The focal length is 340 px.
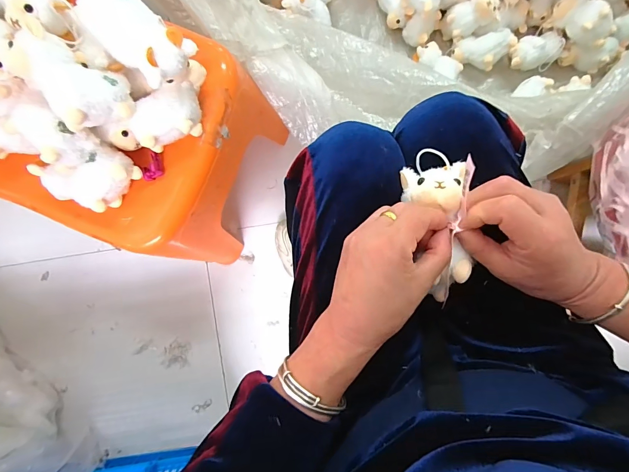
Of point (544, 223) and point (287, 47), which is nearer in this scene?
point (544, 223)

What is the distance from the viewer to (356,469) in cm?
28.4

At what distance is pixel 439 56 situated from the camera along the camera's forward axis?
2.388ft

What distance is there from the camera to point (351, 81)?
0.653 metres

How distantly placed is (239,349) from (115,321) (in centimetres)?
30.8

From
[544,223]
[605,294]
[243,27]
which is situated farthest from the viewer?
[243,27]

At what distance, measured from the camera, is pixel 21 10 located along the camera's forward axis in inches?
14.39

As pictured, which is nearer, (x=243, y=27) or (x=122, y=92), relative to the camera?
(x=122, y=92)

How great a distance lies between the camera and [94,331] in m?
0.804

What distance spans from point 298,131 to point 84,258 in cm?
59.3

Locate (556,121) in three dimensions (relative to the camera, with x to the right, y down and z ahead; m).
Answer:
(0.419, -0.199, 0.586)

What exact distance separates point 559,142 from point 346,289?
1.820 feet

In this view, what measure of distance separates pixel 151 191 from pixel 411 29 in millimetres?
642

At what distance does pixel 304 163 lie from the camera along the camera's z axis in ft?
1.159

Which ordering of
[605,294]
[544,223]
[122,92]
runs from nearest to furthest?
1. [544,223]
2. [605,294]
3. [122,92]

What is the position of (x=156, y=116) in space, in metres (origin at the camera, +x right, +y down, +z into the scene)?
(-0.196, -0.149, 0.419)

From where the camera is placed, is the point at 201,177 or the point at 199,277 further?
the point at 199,277

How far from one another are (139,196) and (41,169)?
0.389ft

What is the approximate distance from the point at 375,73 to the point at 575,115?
34.8 cm

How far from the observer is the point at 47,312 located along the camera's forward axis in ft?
2.640

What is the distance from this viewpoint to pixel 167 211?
0.489 metres

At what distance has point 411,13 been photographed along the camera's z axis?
0.731m

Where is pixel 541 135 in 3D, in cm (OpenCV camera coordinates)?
(37.0, -16.4, 55.1)
